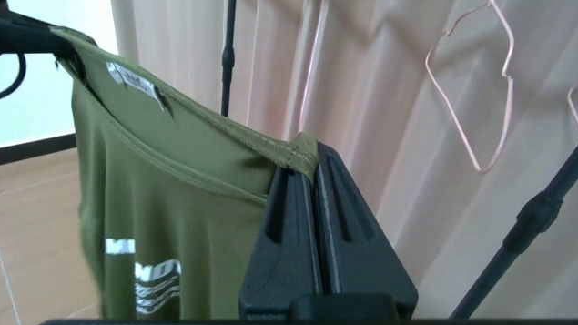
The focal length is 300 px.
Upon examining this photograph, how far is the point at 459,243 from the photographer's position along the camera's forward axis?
68.4 cm

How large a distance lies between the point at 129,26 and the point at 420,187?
4.163 ft

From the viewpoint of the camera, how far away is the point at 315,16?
0.706m

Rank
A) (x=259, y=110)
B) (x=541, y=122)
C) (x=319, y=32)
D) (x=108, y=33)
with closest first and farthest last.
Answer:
(x=541, y=122) → (x=319, y=32) → (x=259, y=110) → (x=108, y=33)

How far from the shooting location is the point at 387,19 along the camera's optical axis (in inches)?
23.92

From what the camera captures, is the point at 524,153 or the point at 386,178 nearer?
the point at 524,153

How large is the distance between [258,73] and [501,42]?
0.567 meters

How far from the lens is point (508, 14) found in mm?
497

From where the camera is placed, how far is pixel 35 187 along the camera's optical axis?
4.640 ft

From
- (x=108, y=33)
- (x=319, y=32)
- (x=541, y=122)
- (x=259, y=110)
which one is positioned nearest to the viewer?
(x=541, y=122)

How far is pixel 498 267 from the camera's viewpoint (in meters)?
0.440

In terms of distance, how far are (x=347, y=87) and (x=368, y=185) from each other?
254mm

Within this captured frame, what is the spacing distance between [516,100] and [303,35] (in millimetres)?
472

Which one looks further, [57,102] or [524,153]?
[57,102]

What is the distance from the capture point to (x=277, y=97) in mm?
831

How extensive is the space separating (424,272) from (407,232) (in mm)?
115

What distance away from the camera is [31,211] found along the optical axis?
1.292 m

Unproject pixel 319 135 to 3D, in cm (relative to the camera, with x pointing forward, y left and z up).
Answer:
(80.3, -8.2, 7.3)

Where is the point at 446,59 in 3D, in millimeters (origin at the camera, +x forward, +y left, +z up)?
(569, -303, 198)

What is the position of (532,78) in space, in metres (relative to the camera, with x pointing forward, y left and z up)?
(0.502, -0.416, 0.143)

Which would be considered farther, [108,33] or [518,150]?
[108,33]

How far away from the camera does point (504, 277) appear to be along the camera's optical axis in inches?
25.57

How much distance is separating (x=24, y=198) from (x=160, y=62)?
3.051 feet
